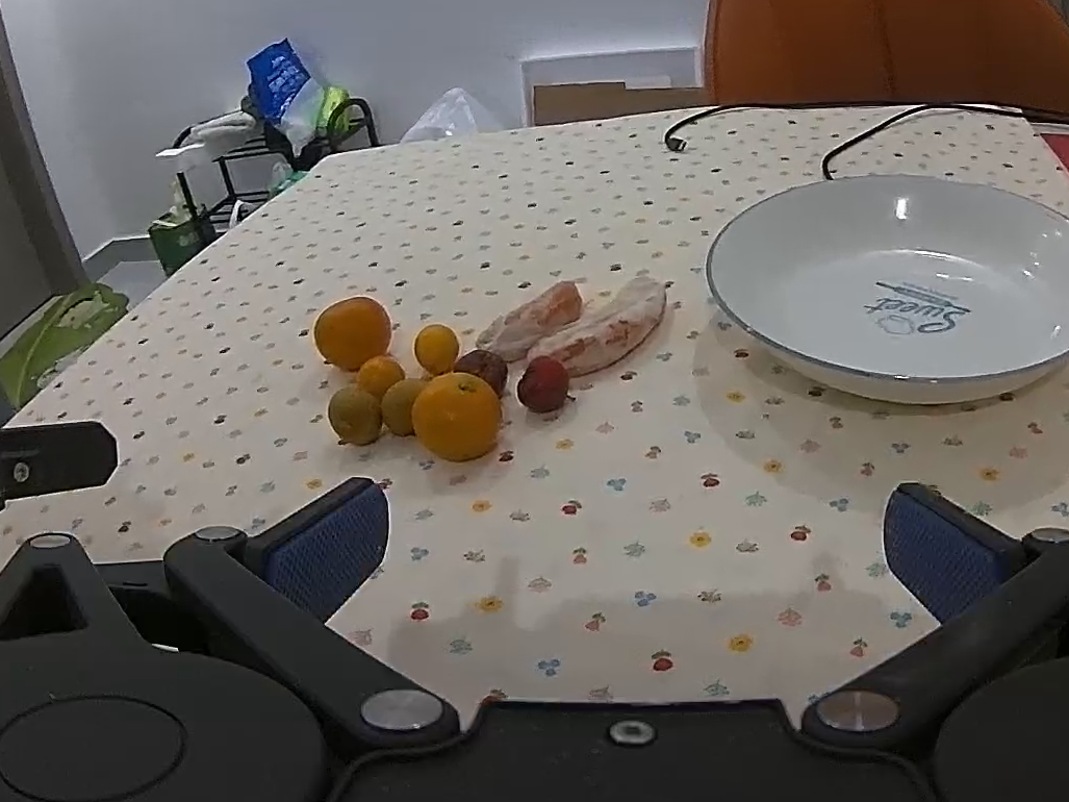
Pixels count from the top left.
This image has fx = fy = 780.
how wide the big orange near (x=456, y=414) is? Approximately 4 centimeters
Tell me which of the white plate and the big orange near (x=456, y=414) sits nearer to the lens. The big orange
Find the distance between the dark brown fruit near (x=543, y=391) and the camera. Approximately 35 centimeters
